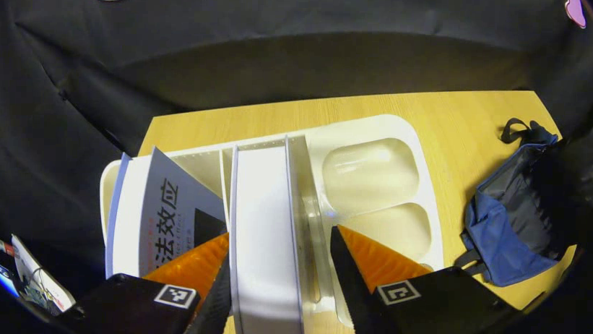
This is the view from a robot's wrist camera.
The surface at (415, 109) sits 42.1cm from the camera.
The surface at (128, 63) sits 31.2cm from the camera.
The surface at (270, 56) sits 34.2cm from the camera.
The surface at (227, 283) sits 9.7cm from the camera.
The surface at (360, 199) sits 19.3cm from the camera.
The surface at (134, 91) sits 38.9cm from the camera.
